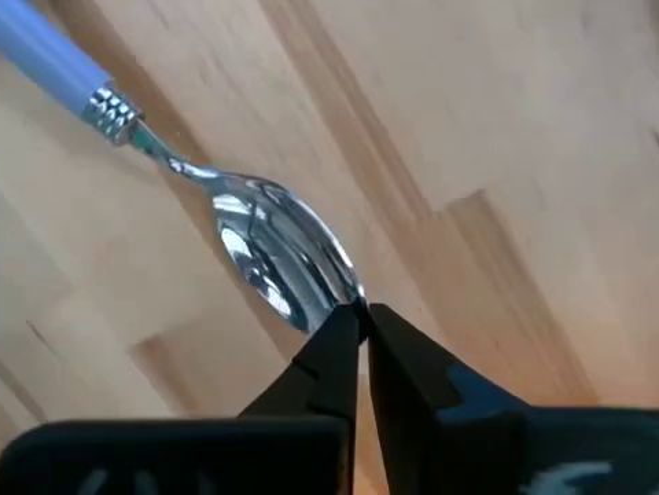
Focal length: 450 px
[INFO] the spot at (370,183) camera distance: 113 mm
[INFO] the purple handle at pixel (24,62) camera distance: 97 mm
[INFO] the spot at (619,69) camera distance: 100 mm
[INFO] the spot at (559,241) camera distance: 114 mm
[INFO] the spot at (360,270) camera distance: 121 mm
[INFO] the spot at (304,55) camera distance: 104 mm
